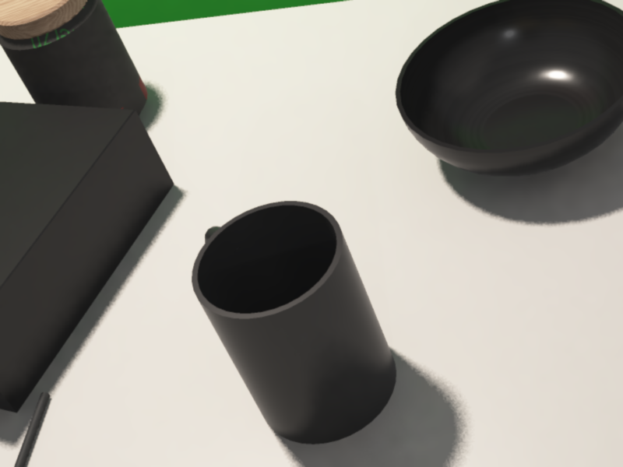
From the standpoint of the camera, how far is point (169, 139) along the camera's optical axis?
2.700 ft

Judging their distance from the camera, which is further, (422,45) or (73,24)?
(73,24)

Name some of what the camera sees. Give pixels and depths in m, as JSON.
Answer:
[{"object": "mug", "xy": [307, 342], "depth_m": 0.543}]

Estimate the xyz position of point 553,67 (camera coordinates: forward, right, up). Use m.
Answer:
(0.733, 0.152, 0.105)

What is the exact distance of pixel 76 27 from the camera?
78.4cm

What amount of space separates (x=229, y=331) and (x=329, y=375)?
0.179 ft

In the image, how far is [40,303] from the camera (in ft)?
2.240

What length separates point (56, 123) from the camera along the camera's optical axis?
2.481ft

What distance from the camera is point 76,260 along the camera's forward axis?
70.7 centimetres

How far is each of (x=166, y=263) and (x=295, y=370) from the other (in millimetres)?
200

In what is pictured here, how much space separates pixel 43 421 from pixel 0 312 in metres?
0.067

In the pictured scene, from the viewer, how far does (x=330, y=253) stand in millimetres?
590

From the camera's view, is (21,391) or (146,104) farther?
(146,104)

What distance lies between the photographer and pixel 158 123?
0.841 meters

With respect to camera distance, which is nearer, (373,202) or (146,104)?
(373,202)

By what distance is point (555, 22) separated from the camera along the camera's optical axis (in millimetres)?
730

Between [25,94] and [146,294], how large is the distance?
0.288 metres

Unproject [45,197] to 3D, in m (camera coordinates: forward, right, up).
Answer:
(0.702, -0.160, 0.022)
